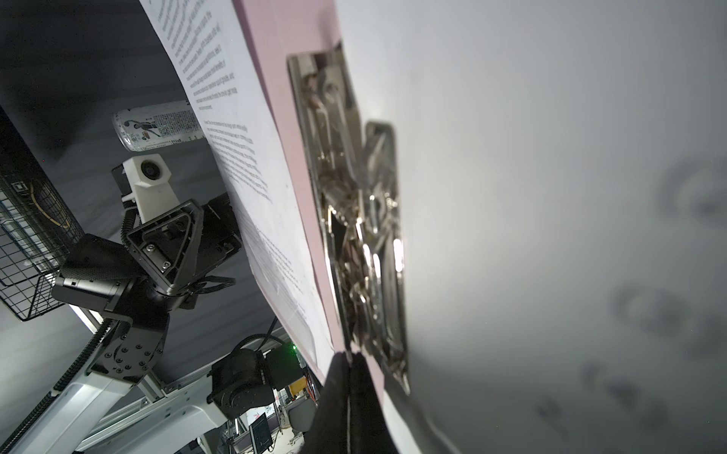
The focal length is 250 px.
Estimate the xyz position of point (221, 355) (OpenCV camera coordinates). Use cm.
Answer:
(-38.0, 37.0, 74.9)

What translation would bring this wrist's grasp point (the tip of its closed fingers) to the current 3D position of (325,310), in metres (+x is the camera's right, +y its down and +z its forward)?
(-0.012, -0.007, 0.038)

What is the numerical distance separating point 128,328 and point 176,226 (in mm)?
157

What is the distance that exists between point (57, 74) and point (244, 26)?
583 millimetres

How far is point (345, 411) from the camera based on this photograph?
0.07 meters

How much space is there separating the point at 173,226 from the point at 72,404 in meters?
0.26

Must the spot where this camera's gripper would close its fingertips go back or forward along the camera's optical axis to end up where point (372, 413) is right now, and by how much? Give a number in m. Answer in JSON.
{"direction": "back", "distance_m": 0.029}

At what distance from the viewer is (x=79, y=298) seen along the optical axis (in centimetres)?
27.6

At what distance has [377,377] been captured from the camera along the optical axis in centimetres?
9.9

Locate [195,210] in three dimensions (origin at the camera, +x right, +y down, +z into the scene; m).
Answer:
(-0.137, -0.009, 0.227)

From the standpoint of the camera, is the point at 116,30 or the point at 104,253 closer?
the point at 104,253

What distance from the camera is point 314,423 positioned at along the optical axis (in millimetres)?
63

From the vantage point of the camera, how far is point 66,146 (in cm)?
44.5

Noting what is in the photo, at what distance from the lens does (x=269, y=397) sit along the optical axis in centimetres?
41.1

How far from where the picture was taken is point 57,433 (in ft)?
0.97

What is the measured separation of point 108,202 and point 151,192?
347 mm

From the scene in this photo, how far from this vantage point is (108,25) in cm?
41.7

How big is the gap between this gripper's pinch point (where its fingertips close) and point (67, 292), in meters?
0.35

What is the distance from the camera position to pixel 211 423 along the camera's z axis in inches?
15.37

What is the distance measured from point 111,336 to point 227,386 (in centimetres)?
16.8

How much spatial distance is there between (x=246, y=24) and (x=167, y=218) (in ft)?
0.72

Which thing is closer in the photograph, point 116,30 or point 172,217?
point 172,217

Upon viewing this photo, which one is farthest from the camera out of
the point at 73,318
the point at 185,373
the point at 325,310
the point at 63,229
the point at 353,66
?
the point at 185,373

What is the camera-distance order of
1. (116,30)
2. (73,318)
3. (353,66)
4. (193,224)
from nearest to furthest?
(353,66)
(193,224)
(116,30)
(73,318)

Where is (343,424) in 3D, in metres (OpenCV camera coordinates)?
(-0.002, 0.047, 0.063)

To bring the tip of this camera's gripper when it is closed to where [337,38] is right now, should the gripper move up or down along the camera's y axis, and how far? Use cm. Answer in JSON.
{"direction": "up", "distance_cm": 8.1}

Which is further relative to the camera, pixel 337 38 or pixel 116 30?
pixel 116 30
